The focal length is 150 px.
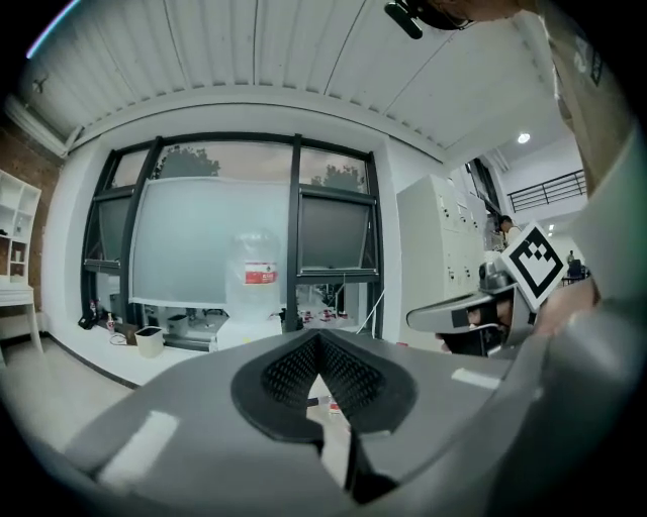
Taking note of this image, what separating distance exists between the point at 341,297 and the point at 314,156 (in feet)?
5.27

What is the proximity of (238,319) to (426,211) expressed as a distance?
4.729 ft

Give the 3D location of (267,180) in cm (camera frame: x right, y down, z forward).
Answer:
(-51.8, -75.3, 136.9)

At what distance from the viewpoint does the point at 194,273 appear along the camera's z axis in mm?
1127

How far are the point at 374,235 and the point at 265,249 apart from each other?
4.034 ft

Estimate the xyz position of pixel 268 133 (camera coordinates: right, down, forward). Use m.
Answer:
(-0.569, -1.359, 1.370)

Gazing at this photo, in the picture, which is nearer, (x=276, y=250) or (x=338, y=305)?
(x=276, y=250)

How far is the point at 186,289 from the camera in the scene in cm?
109.3

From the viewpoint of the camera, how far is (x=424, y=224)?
1055mm

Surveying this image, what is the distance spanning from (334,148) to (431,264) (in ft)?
5.26

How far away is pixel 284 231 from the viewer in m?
1.38

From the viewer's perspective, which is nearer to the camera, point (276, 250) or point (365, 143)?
point (276, 250)

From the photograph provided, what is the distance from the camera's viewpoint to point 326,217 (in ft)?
4.96

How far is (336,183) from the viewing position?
1.61 metres

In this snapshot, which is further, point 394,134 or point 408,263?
point 394,134

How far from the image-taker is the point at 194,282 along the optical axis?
3.681ft

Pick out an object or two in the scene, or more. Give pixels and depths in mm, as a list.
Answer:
- dispenser (247, 330): 617 mm

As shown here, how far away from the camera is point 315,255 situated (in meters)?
1.48
